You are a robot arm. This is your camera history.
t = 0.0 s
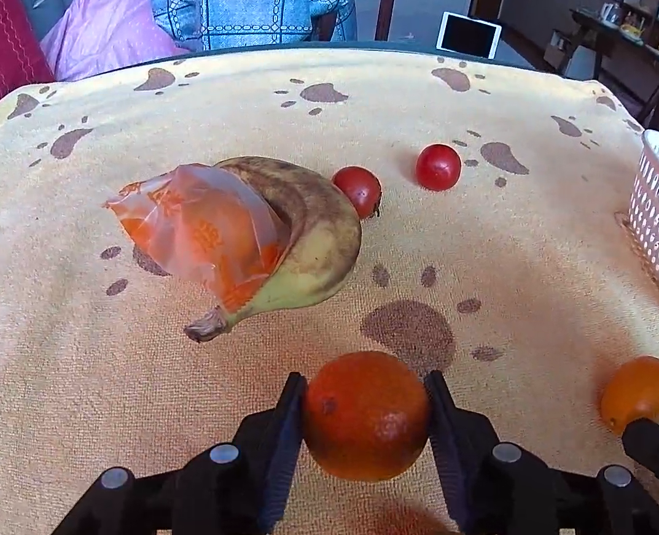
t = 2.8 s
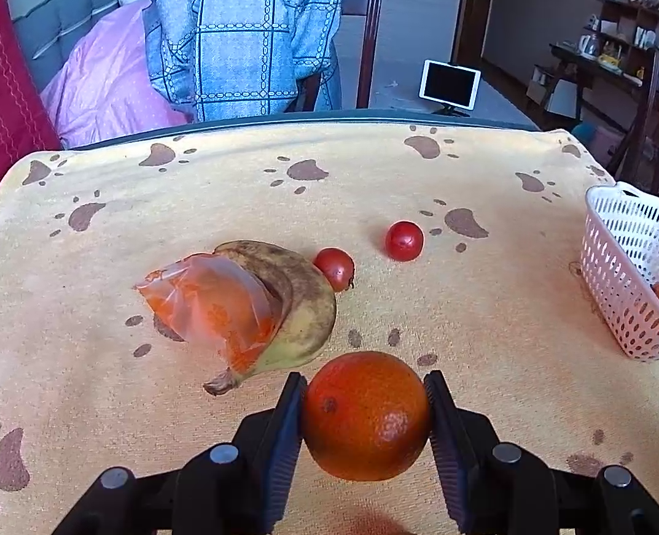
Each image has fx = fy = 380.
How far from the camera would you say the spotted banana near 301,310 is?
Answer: around 20.5 cm
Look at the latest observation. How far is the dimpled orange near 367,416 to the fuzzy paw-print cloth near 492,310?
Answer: around 19.0 cm
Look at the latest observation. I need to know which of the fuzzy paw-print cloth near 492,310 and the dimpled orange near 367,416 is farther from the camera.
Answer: the fuzzy paw-print cloth
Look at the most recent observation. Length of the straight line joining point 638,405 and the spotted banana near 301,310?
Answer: around 24.3 cm
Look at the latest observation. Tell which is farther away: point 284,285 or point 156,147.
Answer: point 156,147
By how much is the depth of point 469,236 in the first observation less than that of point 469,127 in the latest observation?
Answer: 24.4 cm
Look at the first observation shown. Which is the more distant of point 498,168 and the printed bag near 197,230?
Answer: point 498,168
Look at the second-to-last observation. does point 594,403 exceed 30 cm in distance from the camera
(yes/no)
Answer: no
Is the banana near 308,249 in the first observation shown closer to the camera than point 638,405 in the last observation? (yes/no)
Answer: yes
